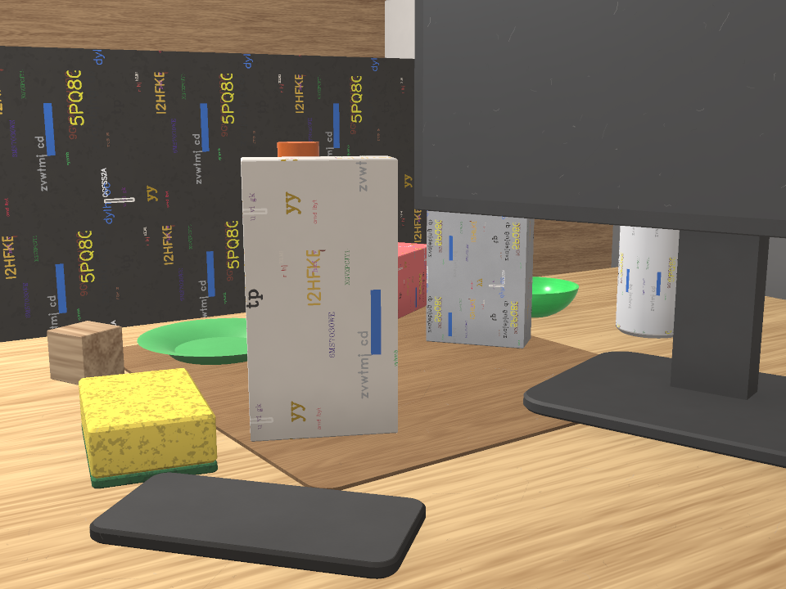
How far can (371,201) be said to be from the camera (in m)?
0.577

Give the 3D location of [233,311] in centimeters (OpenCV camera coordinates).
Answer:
(-22.1, 2.3, 128.2)

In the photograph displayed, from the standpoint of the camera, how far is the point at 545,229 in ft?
13.710

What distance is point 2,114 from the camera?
1.086m

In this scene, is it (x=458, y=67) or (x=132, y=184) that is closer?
(x=458, y=67)

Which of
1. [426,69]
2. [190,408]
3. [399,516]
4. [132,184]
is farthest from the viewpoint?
[132,184]

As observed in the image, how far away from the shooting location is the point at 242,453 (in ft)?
1.908

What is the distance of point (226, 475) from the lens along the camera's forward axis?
547mm

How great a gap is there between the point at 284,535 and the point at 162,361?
1.213 ft

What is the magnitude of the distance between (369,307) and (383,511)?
15.3cm

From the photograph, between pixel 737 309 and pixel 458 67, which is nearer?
pixel 737 309

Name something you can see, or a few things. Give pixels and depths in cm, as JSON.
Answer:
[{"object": "cube", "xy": [85, 351], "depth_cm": 71.9}]

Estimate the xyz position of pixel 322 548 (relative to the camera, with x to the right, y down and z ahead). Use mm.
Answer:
(-34, 121, 438)

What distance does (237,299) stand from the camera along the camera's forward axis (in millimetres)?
1282

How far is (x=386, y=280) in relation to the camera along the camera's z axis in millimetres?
589

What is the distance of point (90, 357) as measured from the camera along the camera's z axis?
2.374 ft

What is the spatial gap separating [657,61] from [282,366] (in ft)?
1.080

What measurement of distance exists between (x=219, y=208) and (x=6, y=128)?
28.1cm
